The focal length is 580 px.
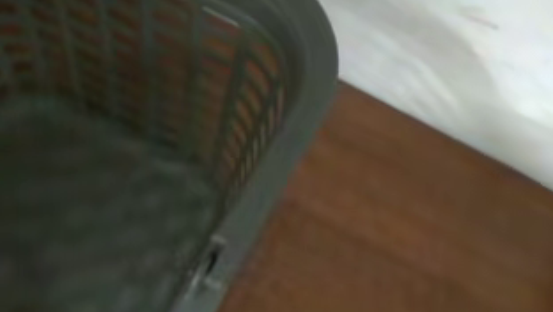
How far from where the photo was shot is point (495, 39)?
48.9cm

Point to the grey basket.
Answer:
(300, 46)

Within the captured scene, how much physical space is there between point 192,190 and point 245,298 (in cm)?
11.0

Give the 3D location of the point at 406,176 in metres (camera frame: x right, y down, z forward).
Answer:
(0.140, 0.022, 0.603)

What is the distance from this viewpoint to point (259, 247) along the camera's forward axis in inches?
21.79

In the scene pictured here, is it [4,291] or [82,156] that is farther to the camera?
[82,156]

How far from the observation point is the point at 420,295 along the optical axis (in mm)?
551

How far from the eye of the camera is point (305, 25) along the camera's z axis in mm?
316

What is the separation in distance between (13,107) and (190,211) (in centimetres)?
18.3

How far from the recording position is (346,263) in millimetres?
556

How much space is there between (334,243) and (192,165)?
0.509ft

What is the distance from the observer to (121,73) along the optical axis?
18.71 inches

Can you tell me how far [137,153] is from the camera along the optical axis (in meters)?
0.545

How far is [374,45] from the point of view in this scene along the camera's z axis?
1.877 feet

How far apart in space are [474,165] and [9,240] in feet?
1.498

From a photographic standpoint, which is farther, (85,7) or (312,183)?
(312,183)

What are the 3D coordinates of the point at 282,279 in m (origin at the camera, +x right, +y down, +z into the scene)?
(0.007, 0.116, 0.543)

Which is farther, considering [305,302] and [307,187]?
[307,187]
